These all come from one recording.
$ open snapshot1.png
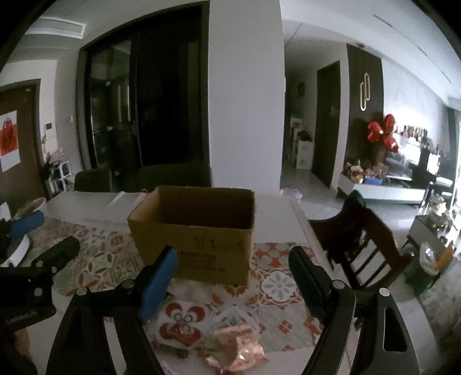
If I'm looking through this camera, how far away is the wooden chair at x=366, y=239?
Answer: 43.8 cm
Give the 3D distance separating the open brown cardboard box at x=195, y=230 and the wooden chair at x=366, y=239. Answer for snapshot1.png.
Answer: 51.4 cm
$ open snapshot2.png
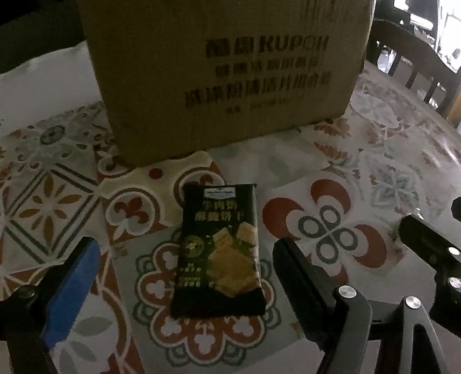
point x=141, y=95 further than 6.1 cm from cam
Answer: Yes
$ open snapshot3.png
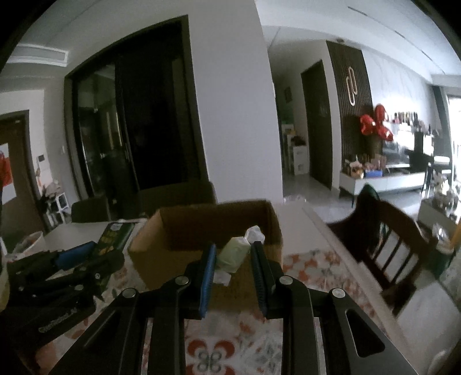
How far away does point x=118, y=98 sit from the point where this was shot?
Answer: 121.4 cm
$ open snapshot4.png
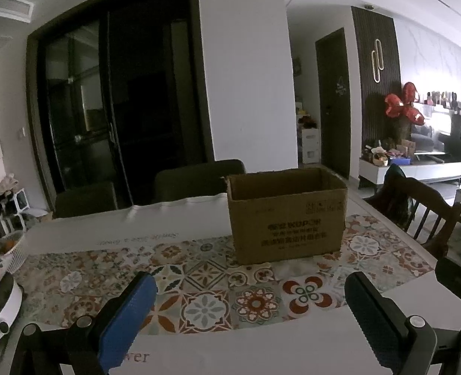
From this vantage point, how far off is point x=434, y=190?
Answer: 49.9 cm
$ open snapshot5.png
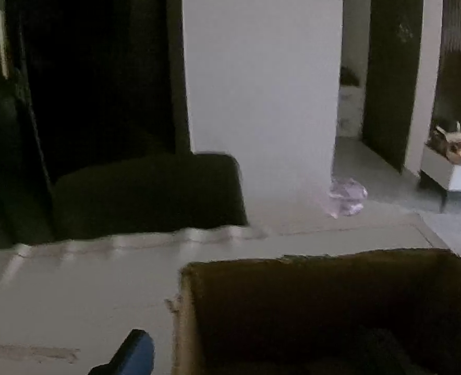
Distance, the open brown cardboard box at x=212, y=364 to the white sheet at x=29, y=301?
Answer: 31.8 cm
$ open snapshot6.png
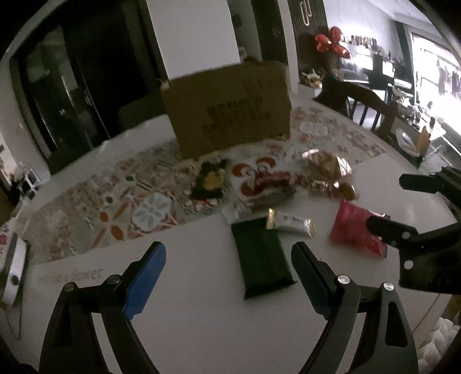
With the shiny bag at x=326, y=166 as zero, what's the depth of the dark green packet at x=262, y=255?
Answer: -6.1 cm
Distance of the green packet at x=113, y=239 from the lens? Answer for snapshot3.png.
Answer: 13.8 cm
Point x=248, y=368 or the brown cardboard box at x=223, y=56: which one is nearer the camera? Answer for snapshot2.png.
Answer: Point x=248, y=368
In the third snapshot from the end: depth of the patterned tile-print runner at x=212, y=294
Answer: 38.7 cm
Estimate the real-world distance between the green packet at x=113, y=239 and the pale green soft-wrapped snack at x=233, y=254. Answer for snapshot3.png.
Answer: 11.6 cm
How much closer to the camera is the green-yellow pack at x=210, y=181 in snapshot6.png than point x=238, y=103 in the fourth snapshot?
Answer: 119.4 cm
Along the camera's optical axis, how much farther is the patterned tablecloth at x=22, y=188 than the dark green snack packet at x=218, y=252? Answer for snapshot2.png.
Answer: 2.6 cm
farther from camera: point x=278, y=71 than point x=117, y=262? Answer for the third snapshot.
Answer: Yes
